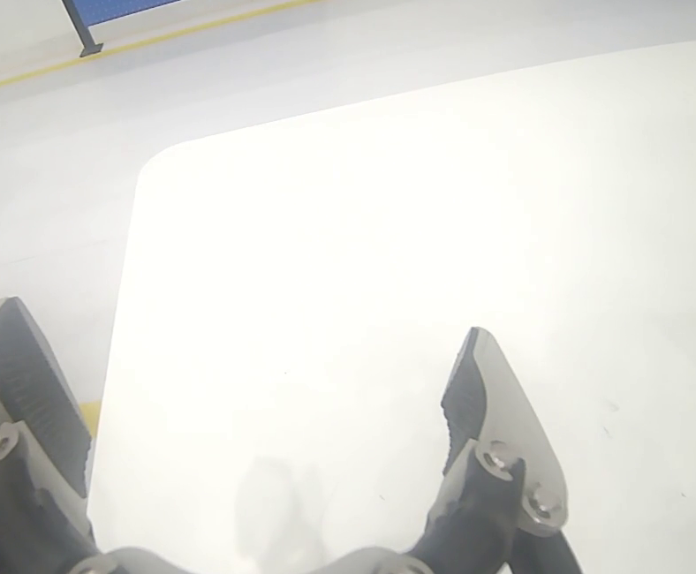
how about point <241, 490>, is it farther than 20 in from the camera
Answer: No.
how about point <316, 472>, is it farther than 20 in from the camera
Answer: No.
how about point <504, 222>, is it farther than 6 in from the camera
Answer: Yes.
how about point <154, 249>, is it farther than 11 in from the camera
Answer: Yes.
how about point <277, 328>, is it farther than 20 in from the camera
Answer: No.
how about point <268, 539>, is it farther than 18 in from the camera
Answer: No.
